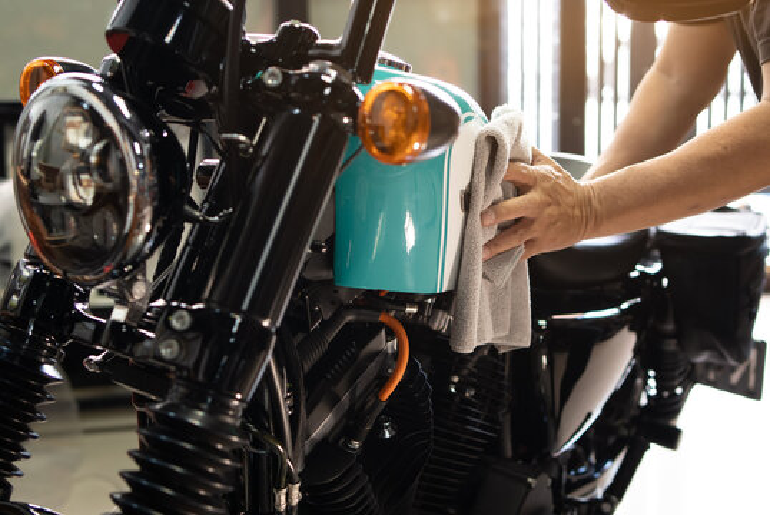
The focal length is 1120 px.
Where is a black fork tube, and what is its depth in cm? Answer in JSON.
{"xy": [278, 216], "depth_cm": 96.2}
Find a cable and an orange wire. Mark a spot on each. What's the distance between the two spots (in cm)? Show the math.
Cable: pixel (279, 406), depth ≈ 107.5 cm
Orange wire: pixel (400, 358), depth ≈ 124.7 cm
Difference across the image ≈ 12.2 cm
Depth difference = 124.7 − 107.5 = 17.2 cm
Total distance = √(difference across the image² + depth difference²) = √(12.2² + 17.2²) = 21.1 cm
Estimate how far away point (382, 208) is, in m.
1.12
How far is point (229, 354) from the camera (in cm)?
93.6
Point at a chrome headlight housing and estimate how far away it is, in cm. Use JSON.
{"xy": [95, 178], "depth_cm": 96.6}
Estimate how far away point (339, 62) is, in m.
1.02
